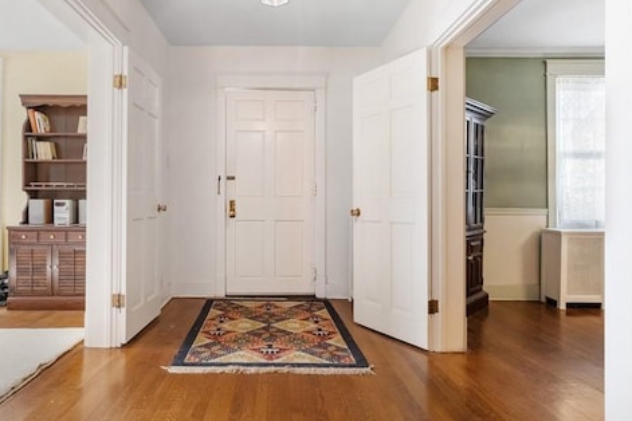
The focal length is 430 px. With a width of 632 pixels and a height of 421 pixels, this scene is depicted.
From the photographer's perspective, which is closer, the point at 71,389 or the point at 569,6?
the point at 71,389

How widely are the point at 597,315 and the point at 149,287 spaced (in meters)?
3.90

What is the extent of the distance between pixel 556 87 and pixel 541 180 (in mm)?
960

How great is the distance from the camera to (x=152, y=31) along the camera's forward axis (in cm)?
356

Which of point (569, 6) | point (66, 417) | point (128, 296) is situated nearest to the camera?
point (66, 417)

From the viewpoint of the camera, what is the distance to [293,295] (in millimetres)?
4456

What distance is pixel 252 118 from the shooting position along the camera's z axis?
4.41 meters

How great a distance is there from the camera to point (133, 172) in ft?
9.61

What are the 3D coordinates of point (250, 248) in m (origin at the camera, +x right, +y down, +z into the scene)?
(-0.70, 0.40, 4.43)

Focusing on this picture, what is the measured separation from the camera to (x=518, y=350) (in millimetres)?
3019

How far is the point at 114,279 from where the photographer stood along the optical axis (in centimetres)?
278

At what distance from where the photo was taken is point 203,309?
384cm

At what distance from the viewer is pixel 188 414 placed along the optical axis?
1.90 m

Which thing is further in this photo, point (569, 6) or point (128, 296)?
point (569, 6)

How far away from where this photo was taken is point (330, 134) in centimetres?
448

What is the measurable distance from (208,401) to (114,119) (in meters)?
1.89

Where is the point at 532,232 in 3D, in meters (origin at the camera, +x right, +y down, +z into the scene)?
(2.18, 0.22, 4.65)

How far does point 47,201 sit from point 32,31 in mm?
1618

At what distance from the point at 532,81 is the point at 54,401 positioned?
4949 mm

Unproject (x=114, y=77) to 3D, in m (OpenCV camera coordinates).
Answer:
(-1.36, -0.90, 2.76)

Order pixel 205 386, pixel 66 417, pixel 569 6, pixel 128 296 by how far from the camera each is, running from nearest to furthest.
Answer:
1. pixel 66 417
2. pixel 205 386
3. pixel 128 296
4. pixel 569 6

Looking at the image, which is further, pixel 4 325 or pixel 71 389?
pixel 4 325

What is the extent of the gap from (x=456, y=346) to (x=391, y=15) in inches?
104
